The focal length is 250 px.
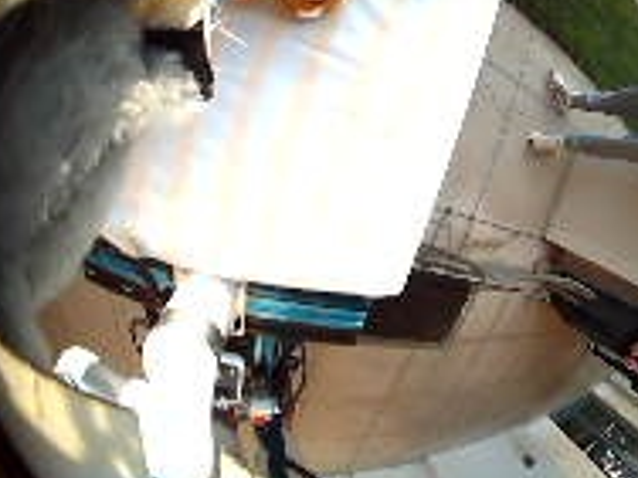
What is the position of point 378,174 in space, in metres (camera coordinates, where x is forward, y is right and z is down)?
(0.329, 0.077, -0.085)

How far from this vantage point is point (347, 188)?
13.17 inches

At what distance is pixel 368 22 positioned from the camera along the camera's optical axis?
0.248m

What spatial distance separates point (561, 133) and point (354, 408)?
7.560ft

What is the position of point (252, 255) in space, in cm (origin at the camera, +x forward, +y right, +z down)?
(36.8, -9.1, 2.4)

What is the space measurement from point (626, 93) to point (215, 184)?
5.035 feet

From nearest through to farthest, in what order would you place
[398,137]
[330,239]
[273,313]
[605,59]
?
[398,137] < [330,239] < [273,313] < [605,59]

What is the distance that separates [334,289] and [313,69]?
306 millimetres

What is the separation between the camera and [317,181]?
0.330m

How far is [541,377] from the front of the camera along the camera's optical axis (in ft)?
6.507

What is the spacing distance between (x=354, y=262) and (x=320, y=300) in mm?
134

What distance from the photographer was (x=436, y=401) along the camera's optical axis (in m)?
1.779

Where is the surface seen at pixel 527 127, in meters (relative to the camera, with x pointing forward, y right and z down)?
(0.960, 1.088, -0.577)

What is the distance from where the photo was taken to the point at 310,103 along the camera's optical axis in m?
0.291

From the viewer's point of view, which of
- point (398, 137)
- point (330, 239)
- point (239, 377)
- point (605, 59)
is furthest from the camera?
point (605, 59)

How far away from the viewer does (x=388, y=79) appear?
0.278 m

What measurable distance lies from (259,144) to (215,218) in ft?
0.373

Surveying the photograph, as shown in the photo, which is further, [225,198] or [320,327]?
[320,327]

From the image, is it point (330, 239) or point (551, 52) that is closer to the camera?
point (330, 239)

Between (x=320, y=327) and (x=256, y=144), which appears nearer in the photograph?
(x=256, y=144)

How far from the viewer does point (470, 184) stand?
1.093 m

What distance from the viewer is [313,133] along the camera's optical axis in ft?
1.003

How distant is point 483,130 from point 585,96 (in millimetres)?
670
